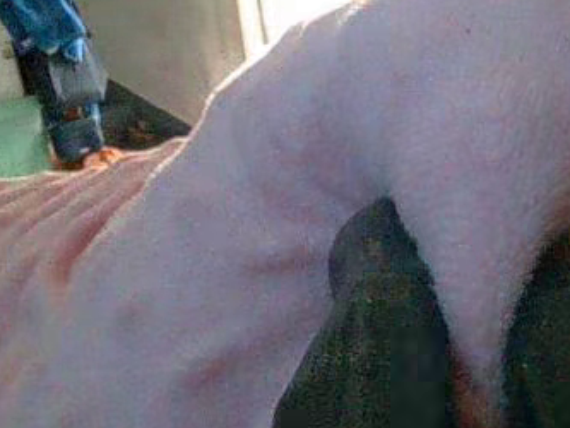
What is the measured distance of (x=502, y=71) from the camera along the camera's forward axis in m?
0.08

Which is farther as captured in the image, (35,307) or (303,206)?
(35,307)

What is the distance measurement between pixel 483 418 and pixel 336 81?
0.05 m

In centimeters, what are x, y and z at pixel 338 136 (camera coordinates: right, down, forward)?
(0.8, -1.1, 9.7)

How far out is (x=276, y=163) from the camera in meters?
0.11

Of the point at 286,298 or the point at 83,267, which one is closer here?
the point at 286,298

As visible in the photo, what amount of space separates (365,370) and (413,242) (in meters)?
0.02

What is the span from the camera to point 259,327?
10.1cm

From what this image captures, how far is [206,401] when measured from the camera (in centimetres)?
9.8

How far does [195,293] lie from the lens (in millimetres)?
108

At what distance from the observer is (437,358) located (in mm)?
62

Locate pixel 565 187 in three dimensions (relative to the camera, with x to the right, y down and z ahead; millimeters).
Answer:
(31, -3, 72)

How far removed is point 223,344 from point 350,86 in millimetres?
40

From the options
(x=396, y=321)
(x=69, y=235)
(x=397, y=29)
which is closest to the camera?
(x=396, y=321)

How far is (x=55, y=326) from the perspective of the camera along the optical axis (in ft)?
0.41

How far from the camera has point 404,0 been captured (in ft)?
0.30

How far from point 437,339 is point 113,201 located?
0.11 m

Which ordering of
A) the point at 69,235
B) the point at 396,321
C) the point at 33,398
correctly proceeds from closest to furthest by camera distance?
1. the point at 396,321
2. the point at 33,398
3. the point at 69,235

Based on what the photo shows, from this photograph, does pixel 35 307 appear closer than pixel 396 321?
No

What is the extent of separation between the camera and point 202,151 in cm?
12.2

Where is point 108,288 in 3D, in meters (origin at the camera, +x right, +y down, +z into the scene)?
(-0.028, 0.012, 0.119)
